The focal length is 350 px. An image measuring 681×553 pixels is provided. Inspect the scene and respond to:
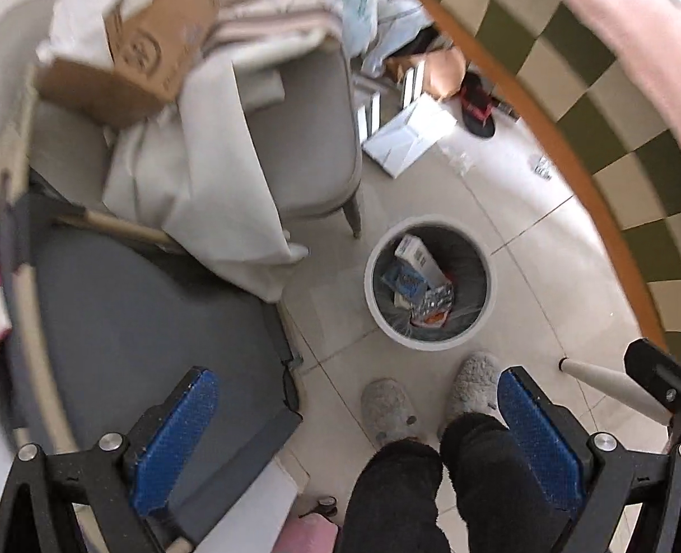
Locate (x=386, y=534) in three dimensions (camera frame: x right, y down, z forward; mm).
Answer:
(59, 359, 375)

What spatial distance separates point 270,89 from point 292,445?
2.741ft

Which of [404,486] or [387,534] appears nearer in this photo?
[387,534]

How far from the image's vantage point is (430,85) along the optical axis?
0.807 meters

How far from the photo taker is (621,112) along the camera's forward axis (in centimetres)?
20.5

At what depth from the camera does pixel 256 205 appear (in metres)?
0.430

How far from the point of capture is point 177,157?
1.244 feet

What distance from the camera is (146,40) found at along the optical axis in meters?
0.272

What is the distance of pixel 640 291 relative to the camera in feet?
0.970

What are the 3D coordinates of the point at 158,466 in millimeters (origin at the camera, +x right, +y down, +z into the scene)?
(-46, 48, 68)

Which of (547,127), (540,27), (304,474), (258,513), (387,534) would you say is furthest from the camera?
(304,474)

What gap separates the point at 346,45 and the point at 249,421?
697 mm

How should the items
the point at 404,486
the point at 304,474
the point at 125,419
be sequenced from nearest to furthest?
the point at 125,419 → the point at 404,486 → the point at 304,474

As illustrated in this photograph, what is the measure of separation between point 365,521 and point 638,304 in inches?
19.00

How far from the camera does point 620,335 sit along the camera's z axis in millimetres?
770

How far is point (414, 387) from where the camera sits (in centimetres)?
82.7

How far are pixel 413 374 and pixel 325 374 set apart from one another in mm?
223

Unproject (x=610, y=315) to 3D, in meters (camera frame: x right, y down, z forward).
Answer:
(0.793, 0.124, 0.779)

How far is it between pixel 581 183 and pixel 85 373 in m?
0.565

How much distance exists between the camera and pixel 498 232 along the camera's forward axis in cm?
83.7

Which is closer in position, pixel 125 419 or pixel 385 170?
pixel 125 419

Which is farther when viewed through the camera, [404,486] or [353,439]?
[353,439]

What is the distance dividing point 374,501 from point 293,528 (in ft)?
1.320
